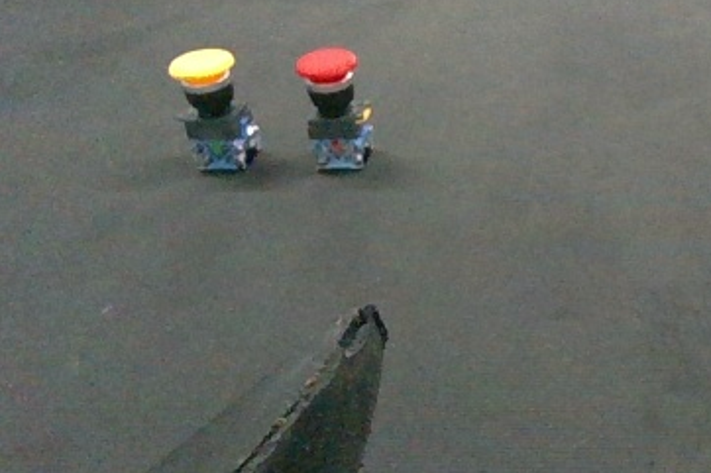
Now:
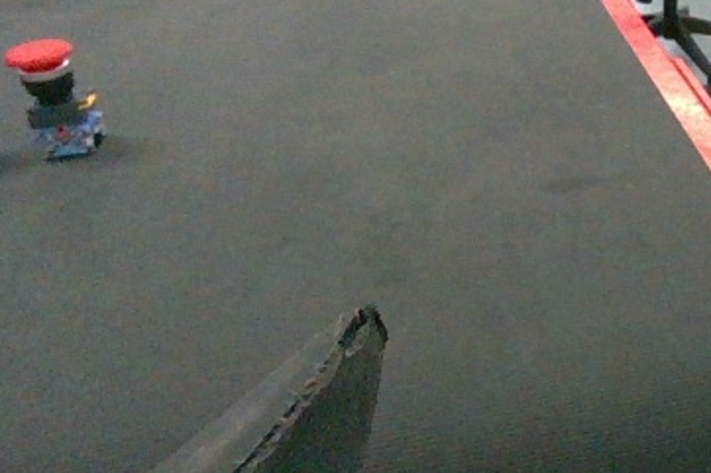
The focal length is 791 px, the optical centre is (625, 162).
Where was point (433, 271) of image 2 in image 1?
out of view
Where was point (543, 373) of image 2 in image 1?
out of view
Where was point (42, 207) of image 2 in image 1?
[314, 228]
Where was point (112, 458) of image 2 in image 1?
out of view
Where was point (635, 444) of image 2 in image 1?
out of view
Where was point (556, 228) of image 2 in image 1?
out of view
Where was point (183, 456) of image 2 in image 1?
on the gripper
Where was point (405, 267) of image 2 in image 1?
[698, 370]
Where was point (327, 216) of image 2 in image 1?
[603, 285]
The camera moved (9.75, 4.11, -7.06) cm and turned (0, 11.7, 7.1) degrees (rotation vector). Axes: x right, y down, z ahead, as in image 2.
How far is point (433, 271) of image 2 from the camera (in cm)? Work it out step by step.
Match in image 1: out of view, so can't triangulate
Depth by eye: about 45.8 cm
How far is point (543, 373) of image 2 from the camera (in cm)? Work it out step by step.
Match in image 1: out of view, so can't triangulate
Depth by eye: about 39.5 cm
